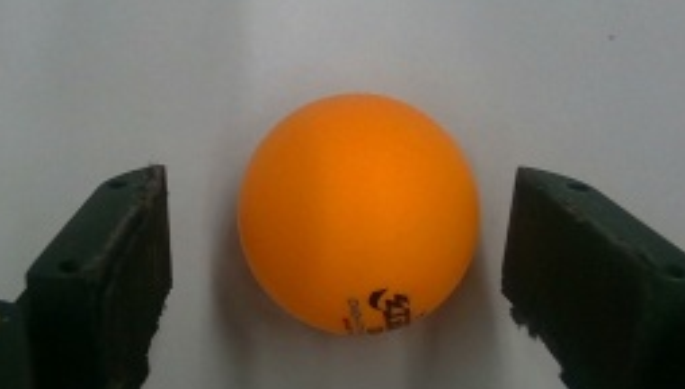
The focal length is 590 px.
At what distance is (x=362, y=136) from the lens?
0.090m

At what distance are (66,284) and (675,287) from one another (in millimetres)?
66

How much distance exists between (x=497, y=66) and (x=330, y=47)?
0.036 m

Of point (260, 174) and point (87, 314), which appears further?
point (260, 174)

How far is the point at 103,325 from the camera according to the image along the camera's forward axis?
6.5cm

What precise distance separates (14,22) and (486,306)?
0.123 meters

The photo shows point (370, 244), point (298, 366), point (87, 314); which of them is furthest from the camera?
point (298, 366)

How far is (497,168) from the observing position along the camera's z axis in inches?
4.90

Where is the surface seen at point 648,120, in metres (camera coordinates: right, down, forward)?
(0.063, -0.015, 0.126)

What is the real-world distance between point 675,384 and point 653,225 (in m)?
0.060

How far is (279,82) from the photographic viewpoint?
0.127 meters

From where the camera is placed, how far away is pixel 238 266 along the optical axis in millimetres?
121

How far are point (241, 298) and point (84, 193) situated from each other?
4.2 centimetres

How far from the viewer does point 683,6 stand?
0.426 feet

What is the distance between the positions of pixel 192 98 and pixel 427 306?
69mm

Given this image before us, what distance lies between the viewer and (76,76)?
0.416 ft

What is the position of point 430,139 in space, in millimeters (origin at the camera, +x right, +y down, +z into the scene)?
(13, -9, 93)

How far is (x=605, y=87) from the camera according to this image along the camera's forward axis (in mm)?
127

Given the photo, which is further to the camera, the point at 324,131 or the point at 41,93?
the point at 41,93

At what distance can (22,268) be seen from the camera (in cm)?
12.1

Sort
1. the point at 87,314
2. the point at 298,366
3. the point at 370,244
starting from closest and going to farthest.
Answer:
1. the point at 87,314
2. the point at 370,244
3. the point at 298,366

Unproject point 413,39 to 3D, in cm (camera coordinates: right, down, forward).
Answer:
(1.5, -3.4, 12.9)

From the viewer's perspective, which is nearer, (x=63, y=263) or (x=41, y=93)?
(x=63, y=263)
